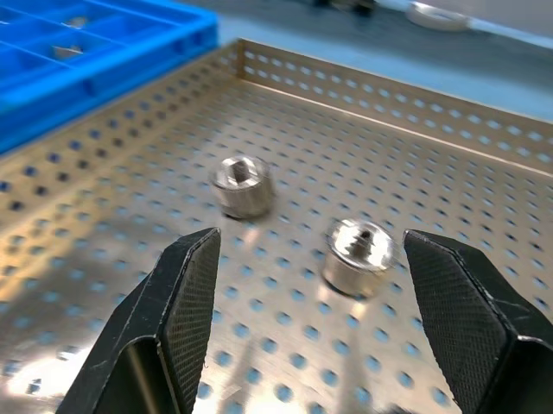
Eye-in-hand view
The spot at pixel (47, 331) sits 15.4 cm from the camera.
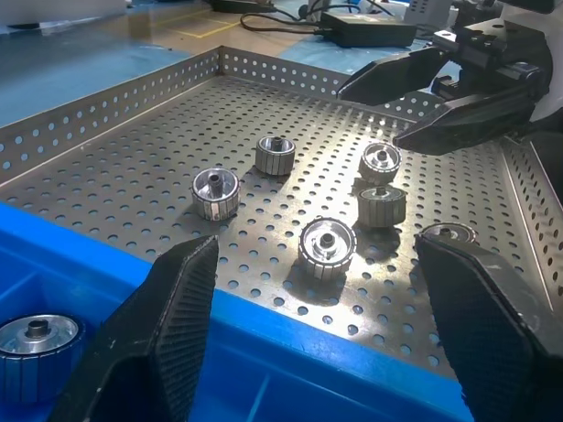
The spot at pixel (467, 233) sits 27.6 cm from the camera.
